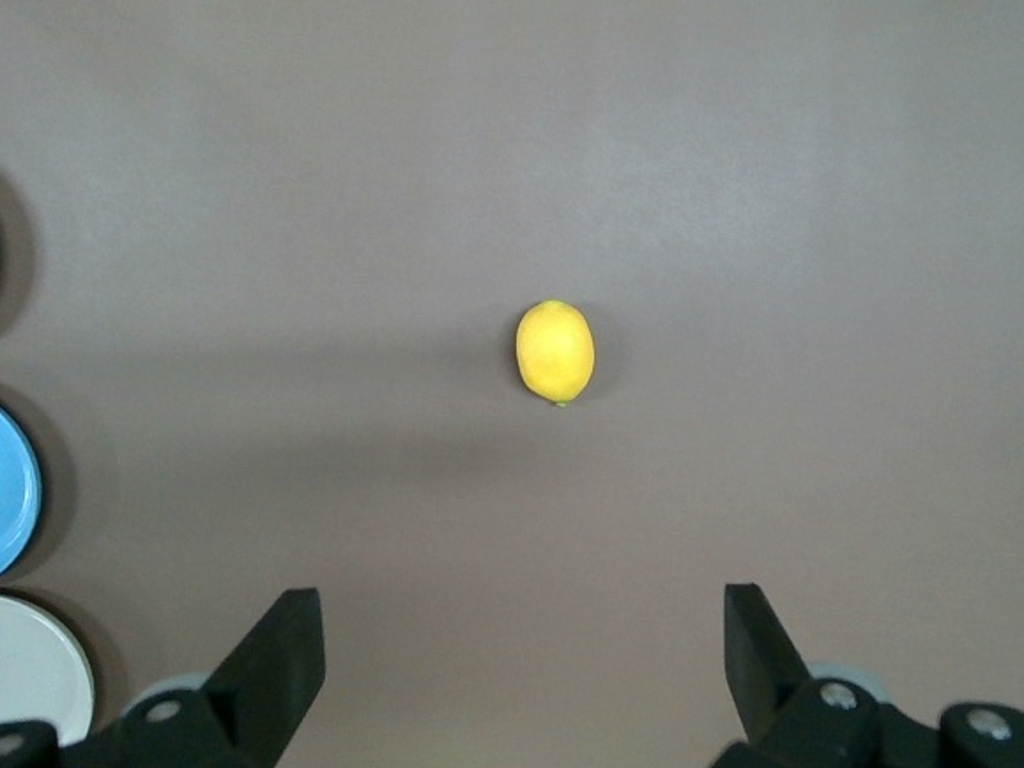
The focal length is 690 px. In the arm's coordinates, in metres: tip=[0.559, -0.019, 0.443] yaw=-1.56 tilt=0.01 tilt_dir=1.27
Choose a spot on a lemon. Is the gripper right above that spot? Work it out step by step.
Lemon: pixel (552, 342)
Where the gripper would land: (556, 369)
Error right in the image ≈ -0.003 m
Error up in the image ≈ 0.020 m
Image right, in the arm's axes = (cos(yaw), sin(yaw)) = (cos(-1.56), sin(-1.56)) = (0.011, -1.000)
Image up, in the arm's axes = (-sin(yaw), cos(yaw)) = (1.000, 0.011)
Move = error right * image right + error up * image up = -0.003 * (0.011, -1.000) + 0.020 * (1.000, 0.011) = (0.020, 0.003) m
Target = tip + move = (0.559, -0.019) + (0.020, 0.003) = (0.579, -0.016) m
Length of the move = sqrt(0.020^2 + 0.003^2) = 0.02022 m
Lined up (within 0.02 m)? 0.02022 >= 0.02, so no
